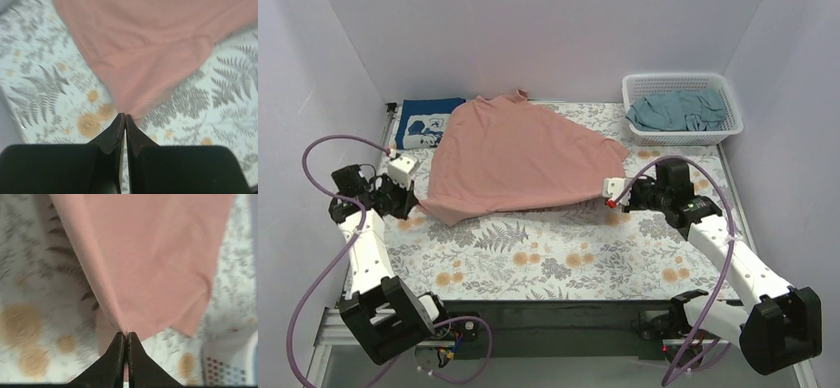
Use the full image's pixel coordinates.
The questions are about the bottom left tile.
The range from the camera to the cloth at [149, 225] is 14 inches.
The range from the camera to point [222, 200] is 18 inches.
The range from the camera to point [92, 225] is 12 inches.
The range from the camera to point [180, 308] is 15 inches.
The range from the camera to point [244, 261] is 21 inches.
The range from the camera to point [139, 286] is 14 inches.
